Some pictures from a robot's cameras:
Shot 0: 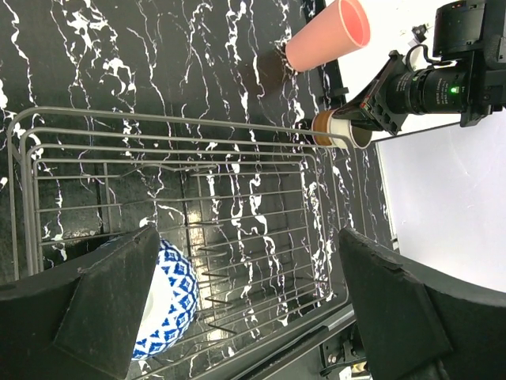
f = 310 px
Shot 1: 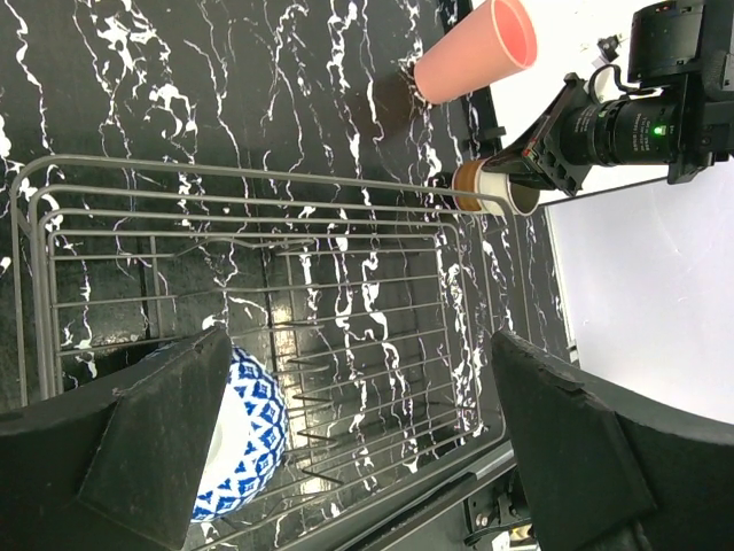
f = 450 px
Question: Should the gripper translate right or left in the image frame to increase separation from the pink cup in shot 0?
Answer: Left.

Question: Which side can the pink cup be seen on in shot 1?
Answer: Right.

